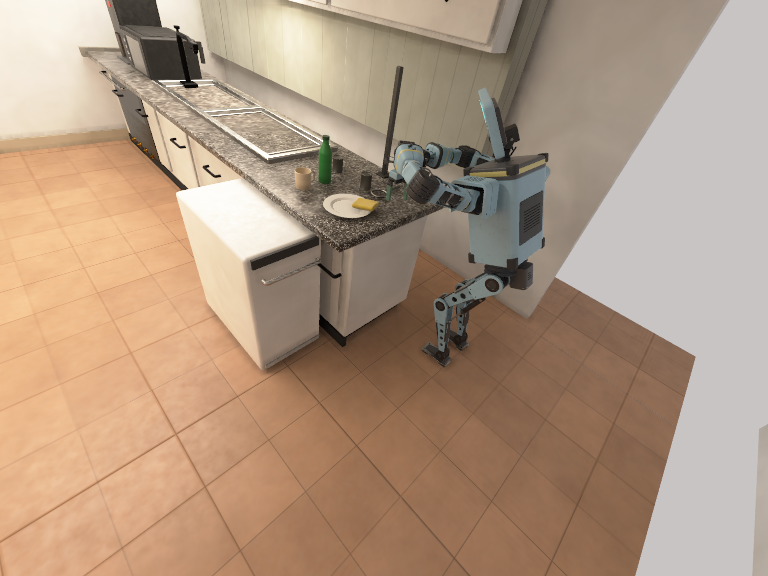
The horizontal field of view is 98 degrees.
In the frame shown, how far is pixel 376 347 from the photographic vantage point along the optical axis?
2.25 m

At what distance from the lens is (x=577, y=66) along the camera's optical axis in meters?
1.81

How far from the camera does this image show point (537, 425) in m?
1.99

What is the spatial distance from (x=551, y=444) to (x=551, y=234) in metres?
1.32

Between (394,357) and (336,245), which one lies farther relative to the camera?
(394,357)

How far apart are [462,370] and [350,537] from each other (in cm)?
114.2

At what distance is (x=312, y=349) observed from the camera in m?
2.16

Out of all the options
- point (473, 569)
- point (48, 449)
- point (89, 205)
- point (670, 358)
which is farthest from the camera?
point (89, 205)

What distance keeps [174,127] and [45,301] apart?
1.65 meters

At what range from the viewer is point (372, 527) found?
1.49 metres

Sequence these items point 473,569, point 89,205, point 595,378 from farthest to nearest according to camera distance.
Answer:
1. point 89,205
2. point 595,378
3. point 473,569

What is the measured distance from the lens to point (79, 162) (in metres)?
3.49

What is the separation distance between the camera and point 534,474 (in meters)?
1.77

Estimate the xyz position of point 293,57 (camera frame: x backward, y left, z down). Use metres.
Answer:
(-3.087, 0.839, -2.136)

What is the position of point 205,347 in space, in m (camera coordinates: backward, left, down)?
(-2.055, 1.101, 0.367)

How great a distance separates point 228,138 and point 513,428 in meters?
2.58

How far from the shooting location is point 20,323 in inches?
78.57

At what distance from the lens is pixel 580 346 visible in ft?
8.30

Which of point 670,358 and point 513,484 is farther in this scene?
point 670,358

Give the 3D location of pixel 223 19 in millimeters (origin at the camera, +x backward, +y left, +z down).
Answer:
(-3634, 1750, -2928)

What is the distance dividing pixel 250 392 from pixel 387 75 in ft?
7.74

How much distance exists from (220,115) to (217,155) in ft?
2.30

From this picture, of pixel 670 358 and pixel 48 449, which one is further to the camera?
pixel 670 358
